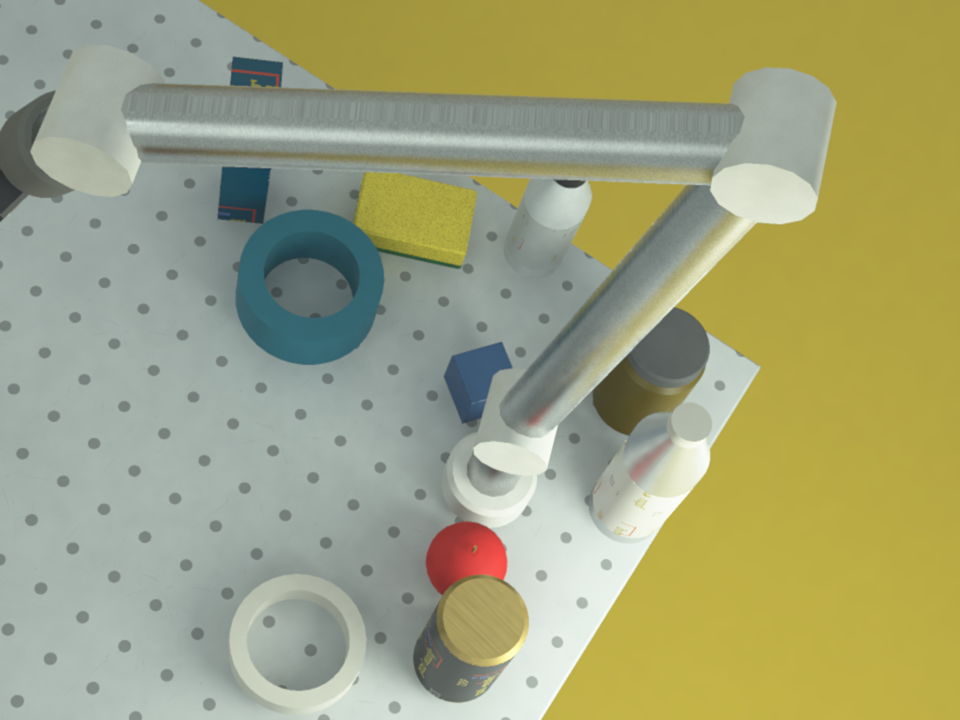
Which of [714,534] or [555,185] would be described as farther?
[714,534]

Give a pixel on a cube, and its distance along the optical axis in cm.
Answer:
(474, 378), 142.1 cm

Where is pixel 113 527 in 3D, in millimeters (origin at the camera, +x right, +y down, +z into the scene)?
(-277, 127, 1367)

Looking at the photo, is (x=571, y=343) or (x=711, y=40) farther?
(x=711, y=40)

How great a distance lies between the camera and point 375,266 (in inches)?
56.66

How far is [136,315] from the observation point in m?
1.438

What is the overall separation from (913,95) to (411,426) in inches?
51.08

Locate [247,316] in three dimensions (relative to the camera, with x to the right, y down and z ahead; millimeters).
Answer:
(-183, -34, 1424)

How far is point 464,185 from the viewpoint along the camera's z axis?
1538 mm

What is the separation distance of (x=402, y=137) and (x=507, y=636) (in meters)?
0.463

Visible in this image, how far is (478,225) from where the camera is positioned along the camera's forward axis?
1.525 metres

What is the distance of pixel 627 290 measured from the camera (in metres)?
1.063

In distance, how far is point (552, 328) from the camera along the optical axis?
4.919 ft

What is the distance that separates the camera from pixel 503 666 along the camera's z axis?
1.277m

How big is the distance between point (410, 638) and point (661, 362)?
283 mm

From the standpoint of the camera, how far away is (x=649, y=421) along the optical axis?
4.338 feet

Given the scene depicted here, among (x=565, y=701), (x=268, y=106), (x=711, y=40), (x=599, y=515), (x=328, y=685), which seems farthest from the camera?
(x=711, y=40)

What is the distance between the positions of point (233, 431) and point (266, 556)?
105 mm
